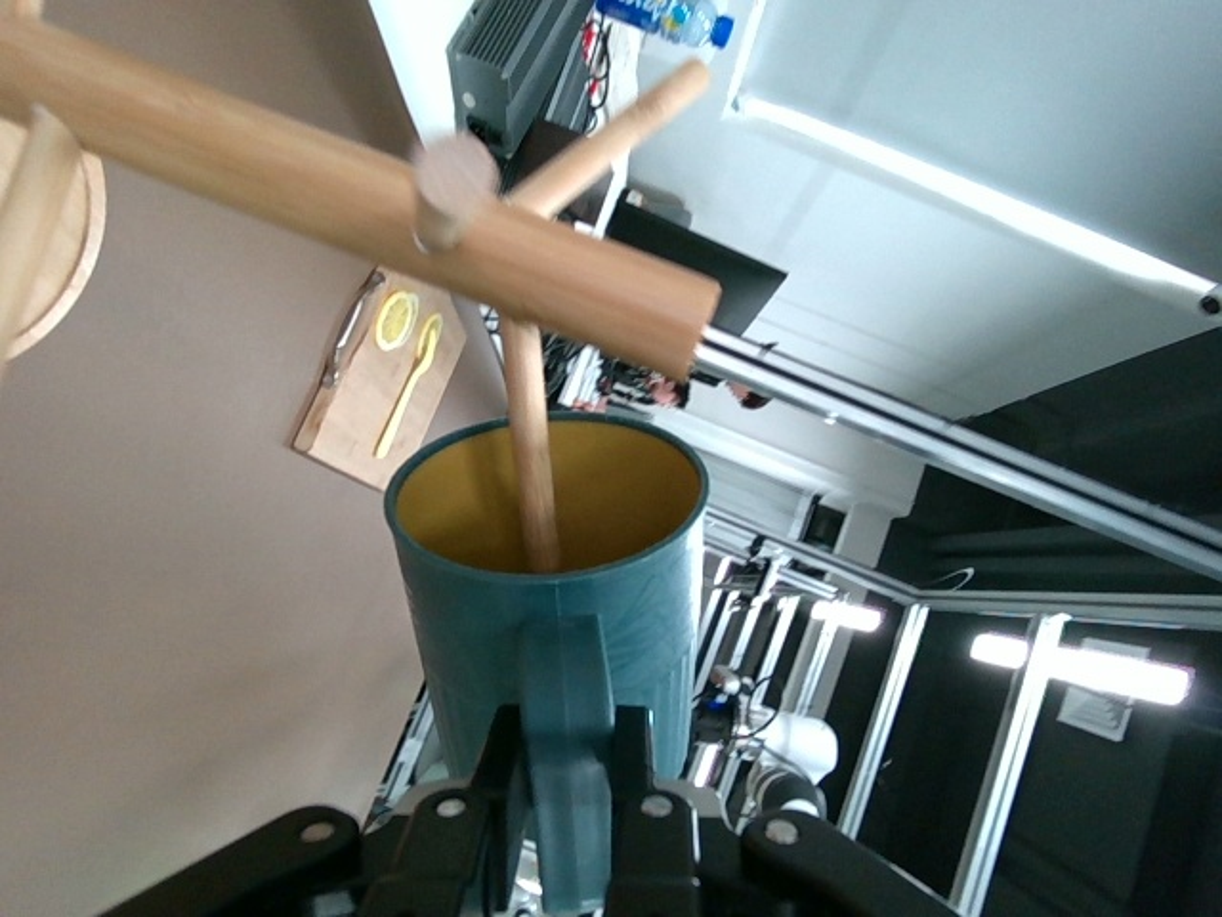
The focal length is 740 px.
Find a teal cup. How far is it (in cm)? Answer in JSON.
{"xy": [592, 639], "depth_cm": 14.2}
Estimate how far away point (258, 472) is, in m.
0.616
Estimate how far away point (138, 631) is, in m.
0.530
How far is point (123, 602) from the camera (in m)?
0.499
